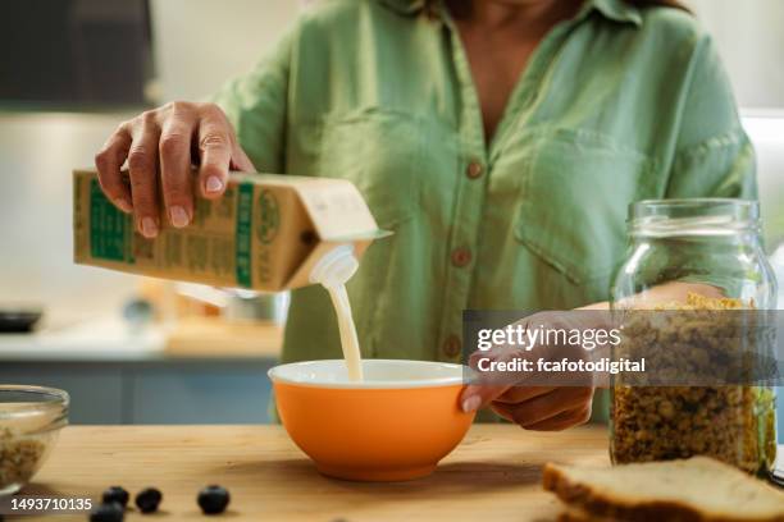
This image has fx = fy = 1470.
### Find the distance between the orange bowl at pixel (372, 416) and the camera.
approx. 0.946 m

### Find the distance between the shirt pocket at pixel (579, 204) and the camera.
approx. 1.288 m

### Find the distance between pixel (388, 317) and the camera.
approx. 1.311 m

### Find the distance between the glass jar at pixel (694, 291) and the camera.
approx. 0.951 m

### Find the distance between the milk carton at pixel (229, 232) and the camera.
approx. 0.929 m

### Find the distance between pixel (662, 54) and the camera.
approx. 1.329 m

